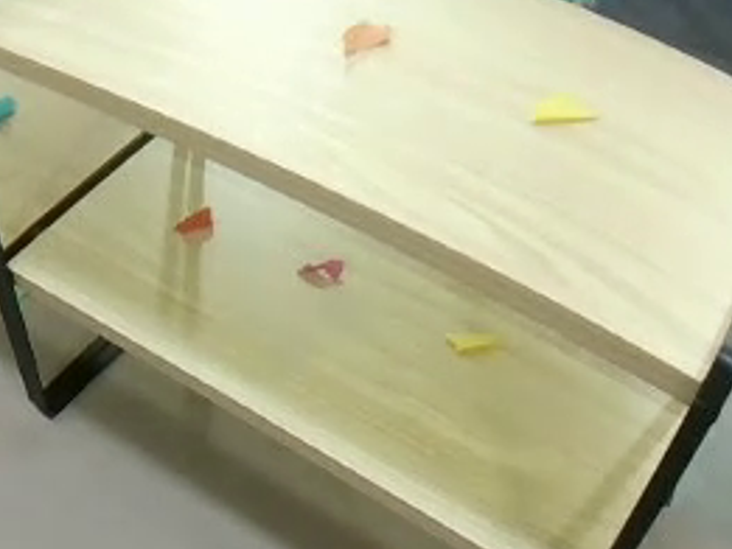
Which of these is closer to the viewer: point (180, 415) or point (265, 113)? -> point (265, 113)
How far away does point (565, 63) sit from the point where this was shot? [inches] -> about 18.7 inches
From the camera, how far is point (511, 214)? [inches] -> about 15.7 inches
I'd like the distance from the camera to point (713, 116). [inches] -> about 18.2 inches
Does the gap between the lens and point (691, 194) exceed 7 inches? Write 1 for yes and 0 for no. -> 1
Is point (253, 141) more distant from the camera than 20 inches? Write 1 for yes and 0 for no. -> 0
